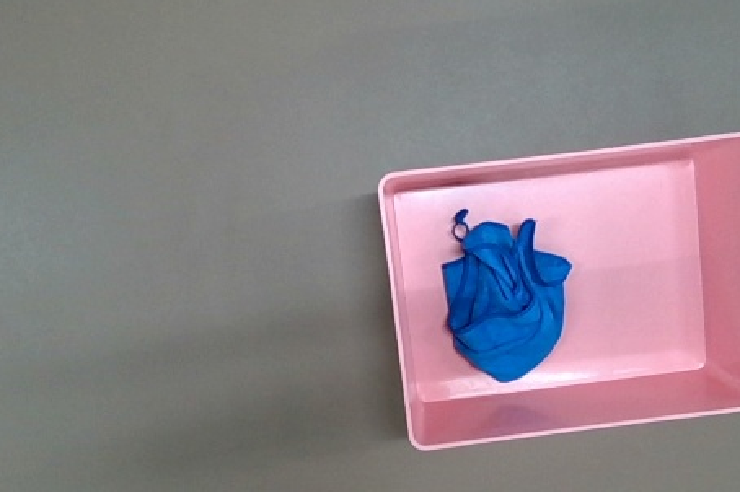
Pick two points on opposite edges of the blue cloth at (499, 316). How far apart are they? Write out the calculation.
Actual span ≈ 14.7 cm
Edges: (491, 377), (512, 230)
Apparent span = √((512 − 491)² + (377 − 230)²) = 148 px
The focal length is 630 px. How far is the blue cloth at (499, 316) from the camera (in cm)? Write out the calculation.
Depth = focal length × actual span / apparent span = 630 × 14.7 / 148 = 62.6 cm
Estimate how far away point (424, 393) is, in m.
0.650
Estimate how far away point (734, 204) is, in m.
0.570
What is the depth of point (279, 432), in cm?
65.1
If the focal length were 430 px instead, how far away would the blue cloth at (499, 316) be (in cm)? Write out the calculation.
Depth = focal length × actual span / apparent span = 430 × 14.7 / 148 = 42.7 cm
